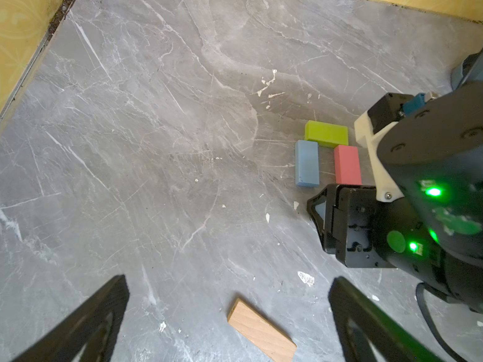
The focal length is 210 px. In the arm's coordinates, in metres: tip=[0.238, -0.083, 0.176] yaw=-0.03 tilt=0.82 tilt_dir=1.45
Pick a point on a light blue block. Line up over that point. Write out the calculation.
Light blue block: pixel (307, 148)
Where the gripper would land: (212, 265)
Gap right in the picture ≈ 0.133 m
Gap up in the picture ≈ 0.143 m
Picture right, in the arm's axes = (cos(yaw), sin(yaw)) = (cos(-0.03), sin(-0.03)) = (1.000, -0.030)
Picture up, in the arm's axes = (-sin(yaw), cos(yaw)) = (0.030, 1.000)
Move = gap right × picture right + gap up × picture up = 0.133 × (1.000, -0.030) + 0.143 × (0.030, 1.000) = (0.137, 0.139) m
Target = tip + move = (0.238, -0.083) + (0.137, 0.139) = (0.375, 0.056) m
Distance to move = √(0.137² + 0.139²) = 0.195 m
Lined up already (within 0.02 m)? 0.195 ≥ 0.02, so no
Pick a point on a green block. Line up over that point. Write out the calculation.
Green block: pixel (329, 135)
Where the gripper would land: (212, 265)
Gap right in the picture ≈ 0.170 m
Gap up in the picture ≈ 0.164 m
Picture right, in the arm's axes = (cos(yaw), sin(yaw)) = (cos(-0.03), sin(-0.03)) = (1.000, -0.030)
Picture up, in the arm's axes = (-sin(yaw), cos(yaw)) = (0.030, 1.000)
Move = gap right × picture right + gap up × picture up = 0.170 × (1.000, -0.030) + 0.164 × (0.030, 1.000) = (0.175, 0.159) m
Target = tip + move = (0.238, -0.083) + (0.175, 0.159) = (0.413, 0.076) m
Distance to move = √(0.175² + 0.159²) = 0.236 m
Lined up already (within 0.02 m)? 0.236 ≥ 0.02, so no
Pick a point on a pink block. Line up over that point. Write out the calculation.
Pink block: pixel (348, 175)
Where the gripper would land: (212, 265)
Gap right in the picture ≈ 0.186 m
Gap up in the picture ≈ 0.107 m
Picture right, in the arm's axes = (cos(yaw), sin(yaw)) = (cos(-0.03), sin(-0.03)) = (1.000, -0.030)
Picture up, in the arm's axes = (-sin(yaw), cos(yaw)) = (0.030, 1.000)
Move = gap right × picture right + gap up × picture up = 0.186 × (1.000, -0.030) + 0.107 × (0.030, 1.000) = (0.189, 0.101) m
Target = tip + move = (0.238, -0.083) + (0.189, 0.101) = (0.427, 0.018) m
Distance to move = √(0.189² + 0.101²) = 0.214 m
Lined up already (within 0.02 m)? 0.214 ≥ 0.02, so no
